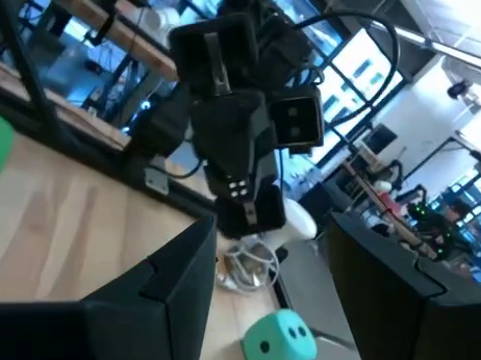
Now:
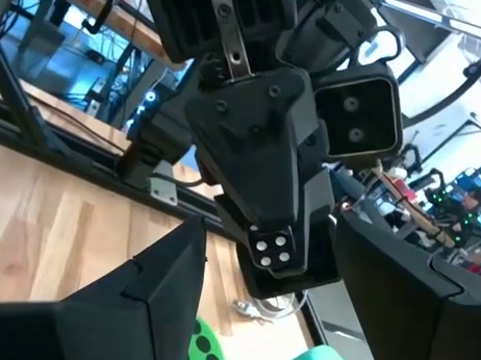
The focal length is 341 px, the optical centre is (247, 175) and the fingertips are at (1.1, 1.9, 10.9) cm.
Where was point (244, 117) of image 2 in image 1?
[223, 118]
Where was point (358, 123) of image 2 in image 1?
[297, 123]
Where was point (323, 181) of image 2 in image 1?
[271, 160]
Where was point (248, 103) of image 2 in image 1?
[226, 110]
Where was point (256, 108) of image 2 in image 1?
[231, 113]
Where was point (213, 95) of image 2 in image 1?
[205, 104]
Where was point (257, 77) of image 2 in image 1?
[233, 94]
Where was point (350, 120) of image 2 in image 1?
[292, 121]
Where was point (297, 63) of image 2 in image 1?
[259, 79]
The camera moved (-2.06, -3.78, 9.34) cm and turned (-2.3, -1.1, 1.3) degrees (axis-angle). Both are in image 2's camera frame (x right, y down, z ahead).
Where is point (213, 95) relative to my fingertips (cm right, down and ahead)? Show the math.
Match in image 1: (205, 104)
Lens distortion: small
Without the rotation = (205, 104) rotated by (2.3, 1.1, -1.3) degrees = (210, 91)
Parallax in y = 91 - 95 = -4 px, too small to triangulate
Depth by eye ≈ 15.0 cm
Right of the camera = (x - centre x) × depth / focal length = (213 - 247) × 15.0 / 341 = -1.5 cm
Down from the camera = (y - centre y) × depth / focal length = (95 - 175) × 15.0 / 341 = -3.5 cm
From the fingertips = (right, down, depth) - fingertips = (-1.5, -3.5, 15.0) - (1.1, 1.9, 10.9) = (-2.6, -5.4, 4.1) cm
Would the fingertips close on that exact spot? no
